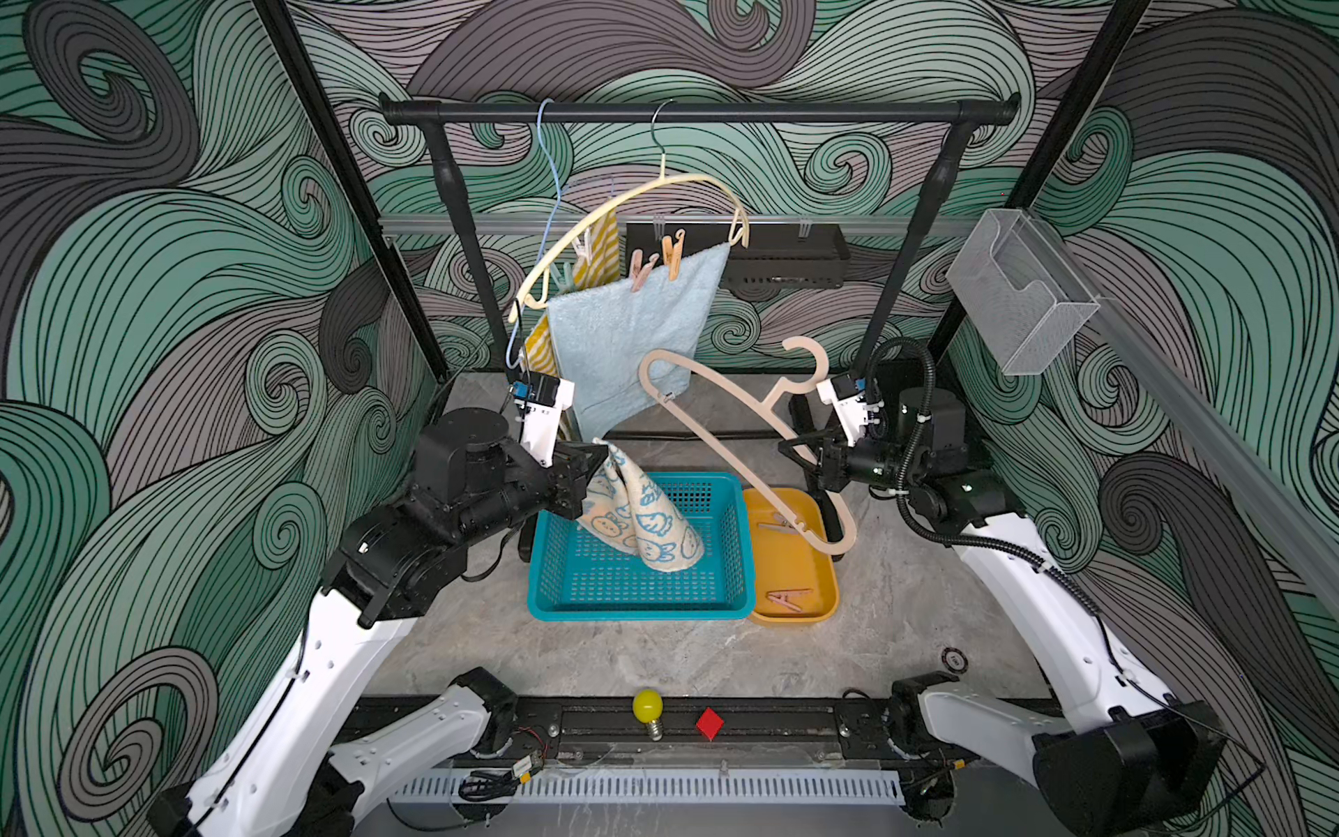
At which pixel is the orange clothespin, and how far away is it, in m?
(671, 254), 0.670 m
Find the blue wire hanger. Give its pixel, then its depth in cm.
(510, 343), 56.1 cm
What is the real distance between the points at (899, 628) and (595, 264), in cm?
77.2
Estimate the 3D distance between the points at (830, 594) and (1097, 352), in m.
0.563
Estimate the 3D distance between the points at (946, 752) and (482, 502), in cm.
75.4
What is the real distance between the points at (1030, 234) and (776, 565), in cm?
72.7
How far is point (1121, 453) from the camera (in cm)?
75.0
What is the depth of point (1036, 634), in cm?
44.9
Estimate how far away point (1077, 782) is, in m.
0.407
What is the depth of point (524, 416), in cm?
49.7
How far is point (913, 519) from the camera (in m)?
0.551
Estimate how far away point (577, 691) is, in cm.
78.8
